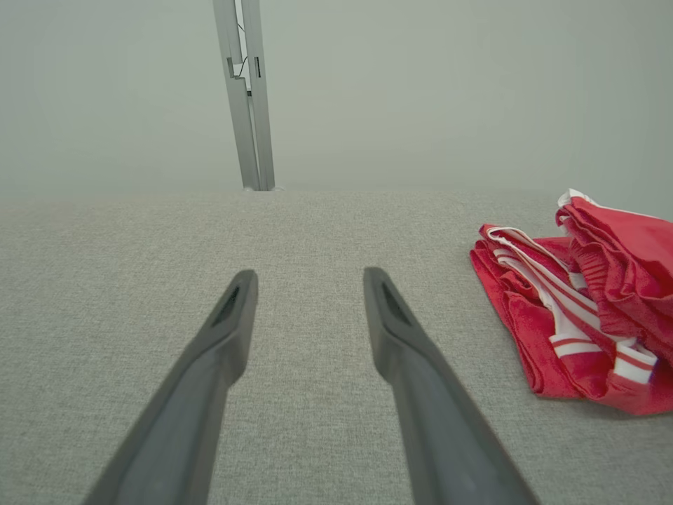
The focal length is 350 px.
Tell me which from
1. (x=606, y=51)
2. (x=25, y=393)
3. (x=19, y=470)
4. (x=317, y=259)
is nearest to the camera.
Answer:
(x=19, y=470)

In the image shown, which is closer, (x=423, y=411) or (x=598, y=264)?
(x=423, y=411)

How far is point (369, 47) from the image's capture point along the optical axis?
62.6 cm

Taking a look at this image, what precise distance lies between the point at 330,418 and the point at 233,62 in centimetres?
65.3

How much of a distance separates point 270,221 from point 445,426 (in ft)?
1.128

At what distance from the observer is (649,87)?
672mm

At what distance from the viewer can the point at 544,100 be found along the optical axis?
685 millimetres

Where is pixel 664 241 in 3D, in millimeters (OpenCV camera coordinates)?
(226, -8, 257)

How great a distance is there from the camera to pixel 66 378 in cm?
21.6

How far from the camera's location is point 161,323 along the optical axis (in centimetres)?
25.6

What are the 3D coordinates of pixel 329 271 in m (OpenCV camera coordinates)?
(-0.007, 0.017, 0.315)

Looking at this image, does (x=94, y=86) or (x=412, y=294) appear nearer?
(x=412, y=294)

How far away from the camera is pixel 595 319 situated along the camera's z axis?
9.79 inches

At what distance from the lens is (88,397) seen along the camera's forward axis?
0.208 meters

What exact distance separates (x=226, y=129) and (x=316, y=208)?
40.5 centimetres

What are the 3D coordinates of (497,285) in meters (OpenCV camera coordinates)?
(0.132, 0.028, 0.304)

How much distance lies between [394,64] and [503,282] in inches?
19.94

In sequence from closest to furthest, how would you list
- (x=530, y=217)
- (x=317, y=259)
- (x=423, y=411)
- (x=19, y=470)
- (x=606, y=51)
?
1. (x=423, y=411)
2. (x=19, y=470)
3. (x=317, y=259)
4. (x=530, y=217)
5. (x=606, y=51)

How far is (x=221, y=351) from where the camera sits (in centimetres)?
8.0

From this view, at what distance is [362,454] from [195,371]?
0.158 meters

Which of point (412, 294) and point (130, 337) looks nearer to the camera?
point (130, 337)

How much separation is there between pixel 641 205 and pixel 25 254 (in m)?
1.113

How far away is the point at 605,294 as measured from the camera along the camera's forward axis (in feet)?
0.683
